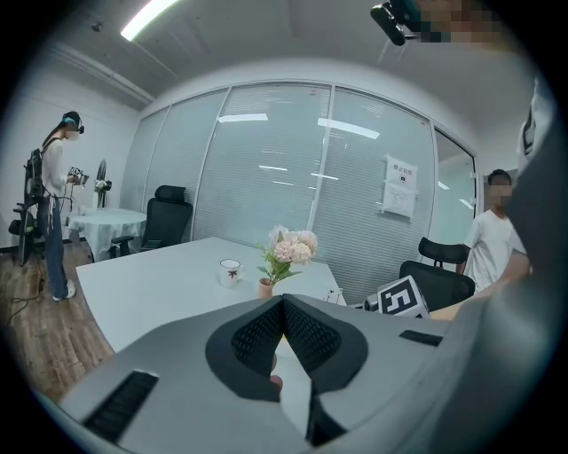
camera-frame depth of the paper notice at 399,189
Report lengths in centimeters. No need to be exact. 90 centimeters or so.
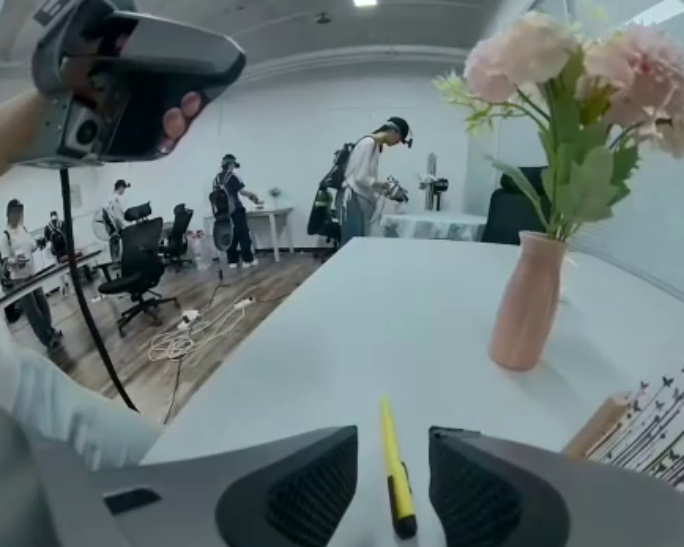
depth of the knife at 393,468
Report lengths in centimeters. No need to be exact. 11 centimeters or so.
